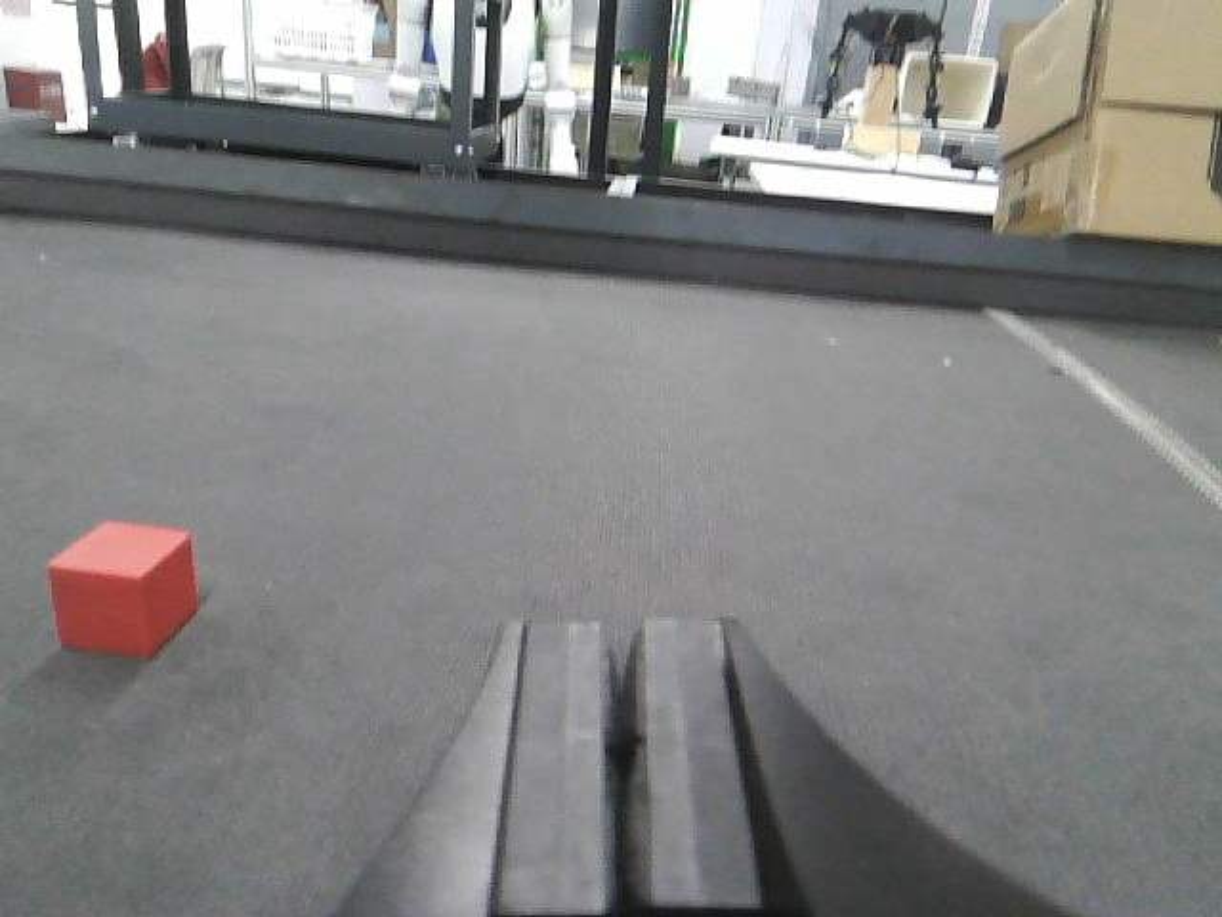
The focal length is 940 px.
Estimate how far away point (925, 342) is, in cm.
83.2
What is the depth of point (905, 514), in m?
0.515
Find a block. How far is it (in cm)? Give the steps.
Location: (125, 591)
Edge pixels: (124, 524), (124, 654)
Apparent size = 654 − 524 = 130 px
Physical size ≈ 5.0 cm
Depth = focal length × physical size ÷ apparent size = 940 × 5.0 ÷ 130 = 36.2 cm
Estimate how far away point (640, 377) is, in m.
0.692
